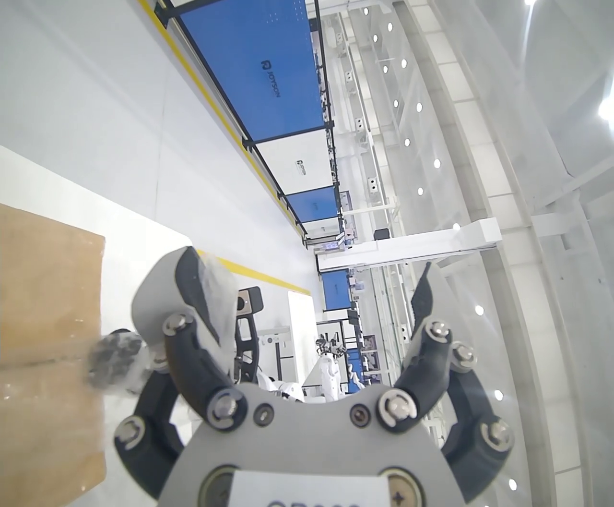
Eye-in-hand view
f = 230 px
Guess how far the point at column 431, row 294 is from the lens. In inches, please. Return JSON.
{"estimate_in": 4.0}

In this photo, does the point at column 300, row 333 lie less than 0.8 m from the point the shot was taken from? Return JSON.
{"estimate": false}

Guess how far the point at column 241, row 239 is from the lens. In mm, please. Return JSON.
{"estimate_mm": 2485}

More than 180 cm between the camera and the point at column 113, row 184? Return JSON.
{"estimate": false}

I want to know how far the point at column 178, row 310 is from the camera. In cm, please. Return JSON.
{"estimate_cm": 8.1}

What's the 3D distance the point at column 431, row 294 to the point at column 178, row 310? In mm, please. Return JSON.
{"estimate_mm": 104}

